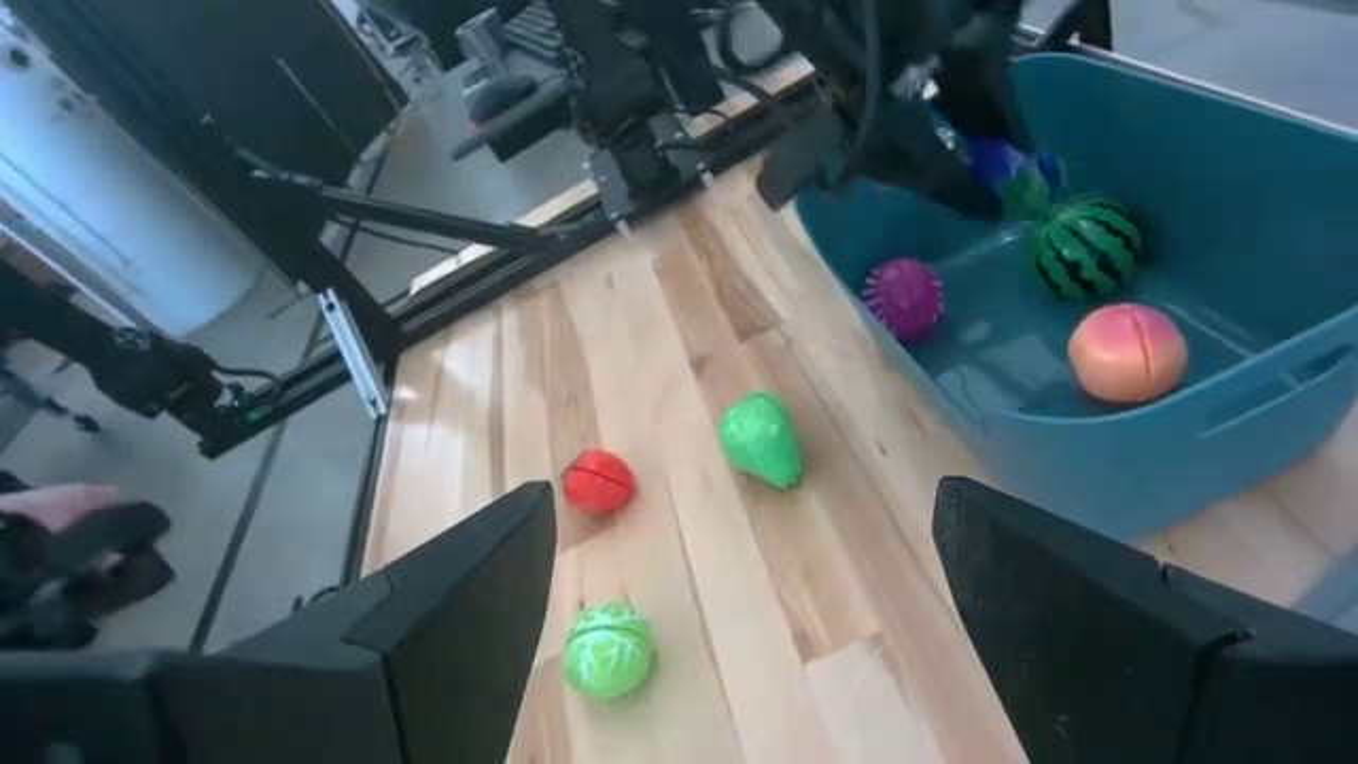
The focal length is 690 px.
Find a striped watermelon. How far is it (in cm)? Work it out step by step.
Location: (1087, 240)
Edges: (1065, 205), (1109, 292)
Span in the image = sqrt((1109 - 1065)**2 + (292 - 205)**2) = 97 px
Real span ~ 5.8 cm
Depth = focal length * real span / span in the image = 690 * 5.8 / 97 = 41.3 cm
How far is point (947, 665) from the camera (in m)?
0.320
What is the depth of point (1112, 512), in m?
0.293
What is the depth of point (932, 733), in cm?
30.4
